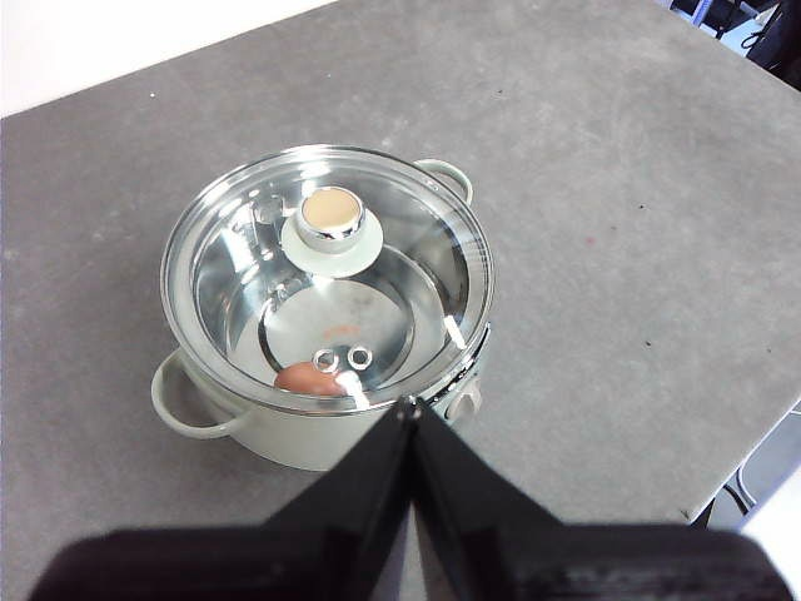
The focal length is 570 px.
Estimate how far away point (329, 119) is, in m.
0.708
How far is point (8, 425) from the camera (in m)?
0.475
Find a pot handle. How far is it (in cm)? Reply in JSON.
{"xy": [204, 432], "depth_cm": 36.4}
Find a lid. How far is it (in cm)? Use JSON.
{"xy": [327, 272], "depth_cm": 37.6}
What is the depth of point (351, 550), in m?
0.068
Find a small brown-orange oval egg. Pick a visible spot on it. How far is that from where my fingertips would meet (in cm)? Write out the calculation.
Where the fingertips would meet: pixel (409, 416), depth ~ 13.3 cm
Small brown-orange oval egg: pixel (302, 378), depth ~ 40.8 cm
Forward = object depth - fingertip depth = 40.8 - 13.3 = 27.5 cm
Right of the fingertips ~ -7.7 cm
Down from the fingertips ~ 2.9 cm
Distance = sqrt(forward**2 + right**2 + down**2) = sqrt(27.5**2 + (-7.7)**2 + 2.9**2) = 28.7 cm
